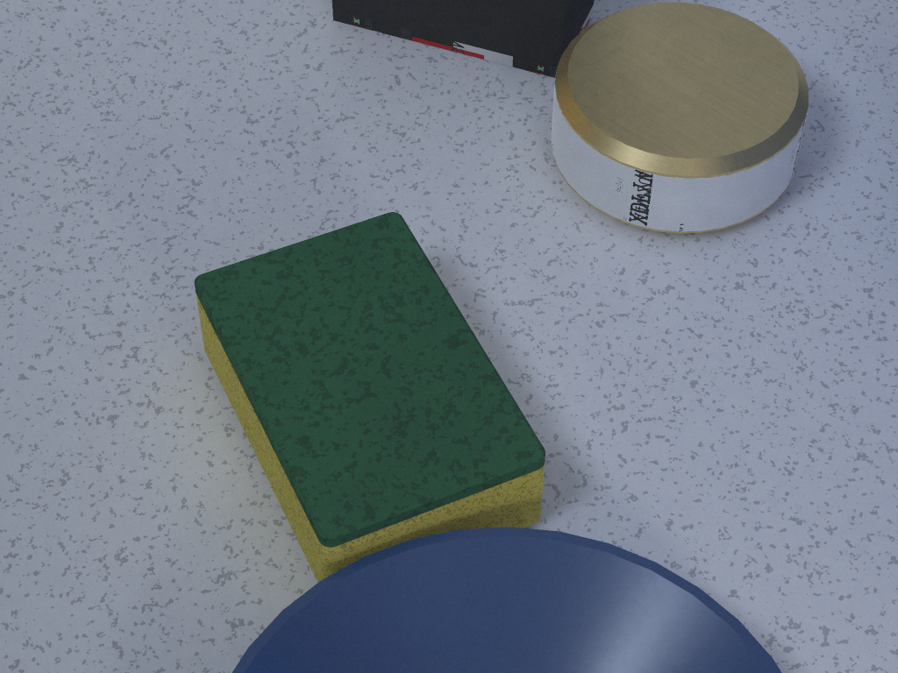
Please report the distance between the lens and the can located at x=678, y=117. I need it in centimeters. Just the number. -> 61
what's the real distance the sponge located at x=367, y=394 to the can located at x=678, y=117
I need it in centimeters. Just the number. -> 15
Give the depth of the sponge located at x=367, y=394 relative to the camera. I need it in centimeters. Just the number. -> 53
